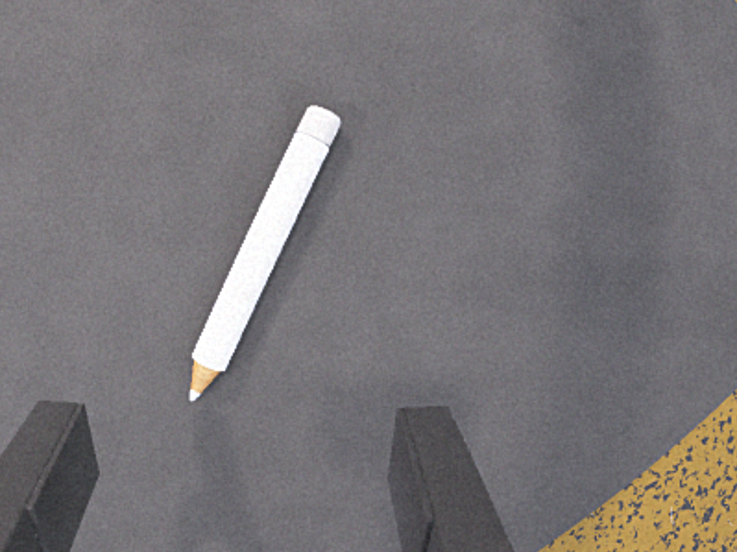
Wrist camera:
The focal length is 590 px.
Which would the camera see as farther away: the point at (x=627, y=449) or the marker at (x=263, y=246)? point at (x=627, y=449)
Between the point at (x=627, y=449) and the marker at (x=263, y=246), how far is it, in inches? 7.4
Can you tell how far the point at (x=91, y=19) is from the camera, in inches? 8.1
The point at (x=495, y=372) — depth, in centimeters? 23.8
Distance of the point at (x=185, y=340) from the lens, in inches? 8.7
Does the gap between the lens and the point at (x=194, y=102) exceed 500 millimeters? no
